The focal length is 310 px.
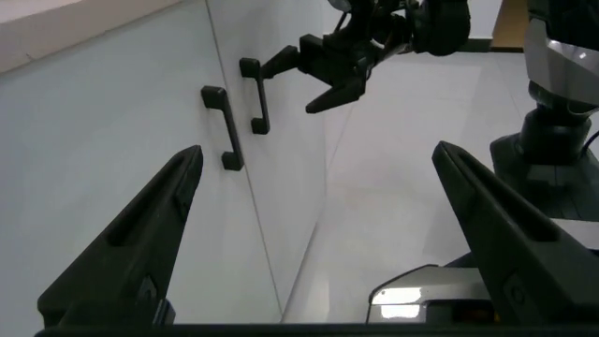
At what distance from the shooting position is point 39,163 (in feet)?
0.558

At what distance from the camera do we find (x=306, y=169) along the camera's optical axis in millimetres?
711

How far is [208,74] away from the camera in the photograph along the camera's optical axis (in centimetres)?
31.2

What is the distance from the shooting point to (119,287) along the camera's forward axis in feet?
0.226

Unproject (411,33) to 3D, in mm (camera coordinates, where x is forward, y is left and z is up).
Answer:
(401, -152, 186)

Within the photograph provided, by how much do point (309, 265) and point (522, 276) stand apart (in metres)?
0.859

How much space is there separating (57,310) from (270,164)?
0.444 metres

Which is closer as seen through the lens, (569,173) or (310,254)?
(569,173)

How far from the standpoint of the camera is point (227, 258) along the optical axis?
40.5cm

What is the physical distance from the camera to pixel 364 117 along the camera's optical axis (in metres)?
1.524

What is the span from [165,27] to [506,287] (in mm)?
276

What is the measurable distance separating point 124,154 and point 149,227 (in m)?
0.167

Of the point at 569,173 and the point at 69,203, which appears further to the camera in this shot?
the point at 569,173

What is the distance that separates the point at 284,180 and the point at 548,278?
516mm

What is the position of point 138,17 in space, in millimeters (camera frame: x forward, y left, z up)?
(210, 110, 109)

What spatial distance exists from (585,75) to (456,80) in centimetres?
160.2

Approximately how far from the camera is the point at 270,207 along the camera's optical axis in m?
0.529

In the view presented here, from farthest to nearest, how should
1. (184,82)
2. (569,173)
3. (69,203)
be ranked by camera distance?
(569,173), (184,82), (69,203)

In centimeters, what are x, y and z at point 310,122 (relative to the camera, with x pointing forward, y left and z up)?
(69.2, -3.0, 11.7)

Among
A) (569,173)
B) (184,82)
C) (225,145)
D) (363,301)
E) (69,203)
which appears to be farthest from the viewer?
(363,301)

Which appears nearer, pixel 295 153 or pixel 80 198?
pixel 80 198

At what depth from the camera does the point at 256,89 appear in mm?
420

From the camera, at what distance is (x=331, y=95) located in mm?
356
